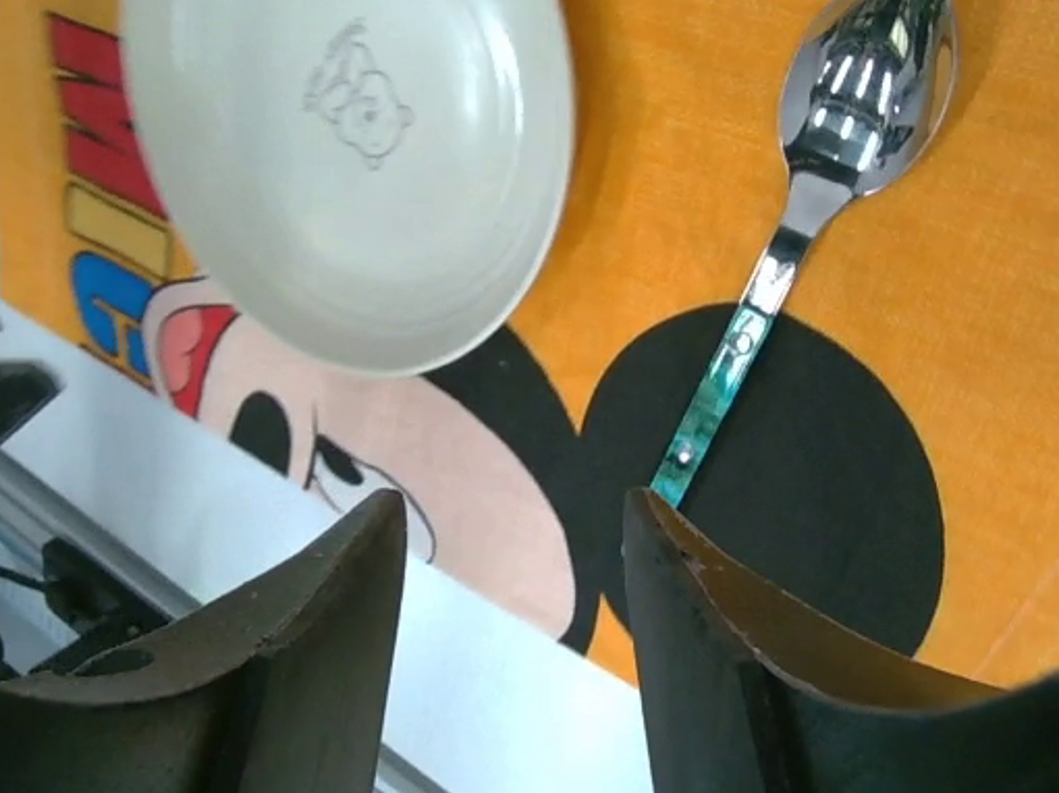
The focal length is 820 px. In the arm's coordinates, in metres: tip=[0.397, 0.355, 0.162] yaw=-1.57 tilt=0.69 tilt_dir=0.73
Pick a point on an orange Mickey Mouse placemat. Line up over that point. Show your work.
Orange Mickey Mouse placemat: pixel (956, 459)
Spot straight below the gripper: (723, 318)
Offset right in the picture ≈ 0.074 m
Offset up in the picture ≈ -0.032 m
Picture right, in the arm's axes = (cos(yaw), sin(yaw)) = (cos(-1.57), sin(-1.57)) = (0.001, -1.000)
Picture up, in the arm's axes = (-sin(yaw), cos(yaw)) = (1.000, 0.001)
Move = offset right · picture right + offset up · picture up = 0.074 · (0.001, -1.000) + (-0.032) · (1.000, 0.001) = (-0.032, -0.074) m
Target = tip + move = (0.397, 0.355) + (-0.032, -0.074) = (0.365, 0.281) m
Distance to move = √((-0.032)² + (-0.074)²) = 0.081 m
Lined up to begin with (within 0.02 m)? 0.081 ≥ 0.02, so no
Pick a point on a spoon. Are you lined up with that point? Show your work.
Spoon: pixel (873, 75)
Spot straight below the gripper: (723, 318)
Offset right in the picture ≈ 0.037 m
Offset up in the picture ≈ 0.074 m
Picture right, in the arm's axes = (cos(yaw), sin(yaw)) = (cos(-1.57), sin(-1.57)) = (0.001, -1.000)
Picture up, in the arm's axes = (-sin(yaw), cos(yaw)) = (1.000, 0.001)
Move = offset right · picture right + offset up · picture up = 0.037 · (0.001, -1.000) + 0.074 · (1.000, 0.001) = (0.074, -0.037) m
Target = tip + move = (0.397, 0.355) + (0.074, -0.037) = (0.471, 0.318) m
Distance to move = √(0.074² + (-0.037)²) = 0.083 m
Lined up (within 0.02 m)? 0.083 ≥ 0.02, so no
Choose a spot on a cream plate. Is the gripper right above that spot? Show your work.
Cream plate: pixel (347, 59)
Spot straight below the gripper: (723, 318)
Offset right in the picture ≈ -0.145 m
Offset up in the picture ≈ 0.076 m
Picture right, in the arm's axes = (cos(yaw), sin(yaw)) = (cos(-1.57), sin(-1.57)) = (0.001, -1.000)
Picture up, in the arm's axes = (-sin(yaw), cos(yaw)) = (1.000, 0.001)
Move = offset right · picture right + offset up · picture up = -0.145 · (0.001, -1.000) + 0.076 · (1.000, 0.001) = (0.076, 0.145) m
Target = tip + move = (0.397, 0.355) + (0.076, 0.145) = (0.473, 0.500) m
Distance to move = √(0.076² + 0.145²) = 0.164 m
Lined up (within 0.02 m)? 0.164 ≥ 0.02, so no
